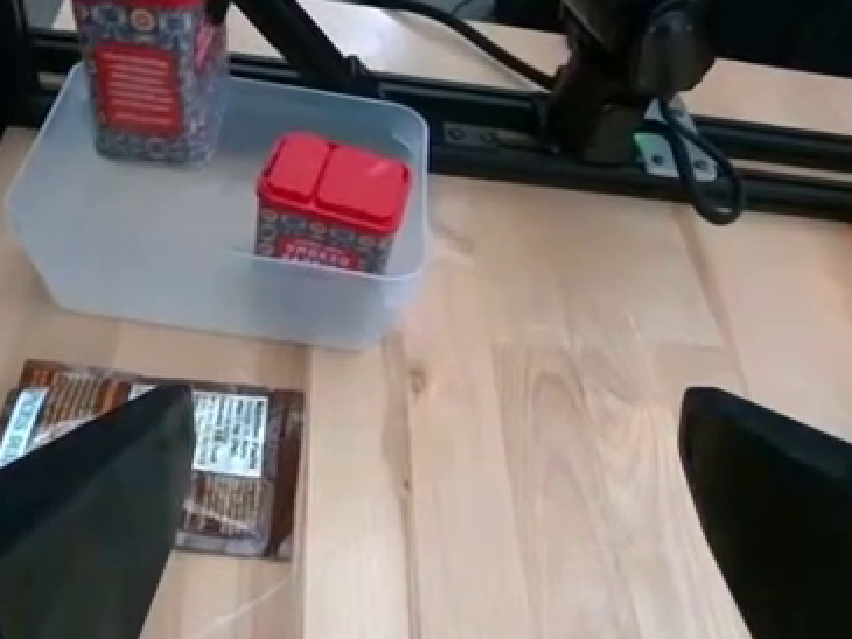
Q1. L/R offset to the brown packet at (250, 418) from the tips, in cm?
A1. left: 6.4 centimeters

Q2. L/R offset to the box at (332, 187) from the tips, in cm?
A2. left: 2.6 centimeters

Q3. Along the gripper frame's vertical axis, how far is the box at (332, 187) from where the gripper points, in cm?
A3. down: 2.2 centimeters

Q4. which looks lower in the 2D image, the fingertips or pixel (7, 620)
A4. pixel (7, 620)

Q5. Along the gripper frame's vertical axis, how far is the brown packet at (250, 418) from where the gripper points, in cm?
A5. down: 12.2 centimeters

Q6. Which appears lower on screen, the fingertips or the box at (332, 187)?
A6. the fingertips

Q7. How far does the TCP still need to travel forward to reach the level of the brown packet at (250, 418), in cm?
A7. around 20.5 centimeters

